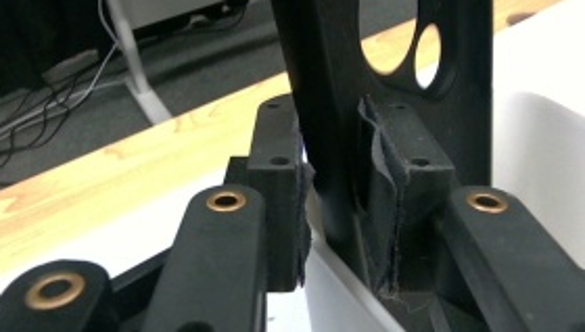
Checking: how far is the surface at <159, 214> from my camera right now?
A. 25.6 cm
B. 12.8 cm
A
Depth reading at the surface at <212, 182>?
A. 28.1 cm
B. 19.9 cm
A
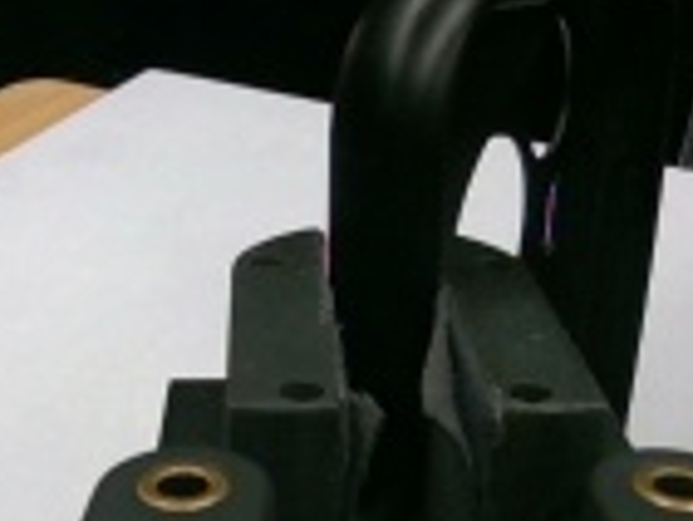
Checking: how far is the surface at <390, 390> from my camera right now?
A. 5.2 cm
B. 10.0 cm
B
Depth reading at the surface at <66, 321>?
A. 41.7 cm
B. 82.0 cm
A
